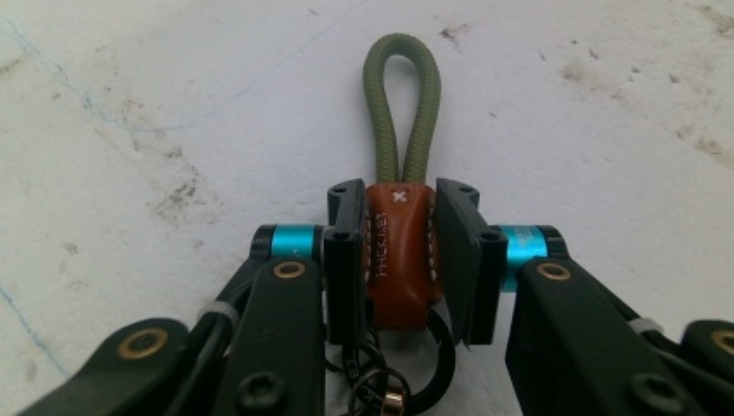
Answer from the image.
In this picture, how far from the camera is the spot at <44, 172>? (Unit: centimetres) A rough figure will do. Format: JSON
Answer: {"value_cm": 12}
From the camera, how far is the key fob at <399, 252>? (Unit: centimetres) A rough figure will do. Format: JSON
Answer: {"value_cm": 9}
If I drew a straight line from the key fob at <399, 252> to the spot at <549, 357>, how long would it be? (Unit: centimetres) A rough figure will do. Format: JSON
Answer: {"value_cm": 4}
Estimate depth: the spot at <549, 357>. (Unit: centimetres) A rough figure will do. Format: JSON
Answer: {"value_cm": 6}
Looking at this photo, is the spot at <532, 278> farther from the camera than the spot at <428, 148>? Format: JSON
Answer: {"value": false}
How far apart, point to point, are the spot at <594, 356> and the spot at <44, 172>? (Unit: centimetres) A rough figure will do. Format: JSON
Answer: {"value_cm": 16}
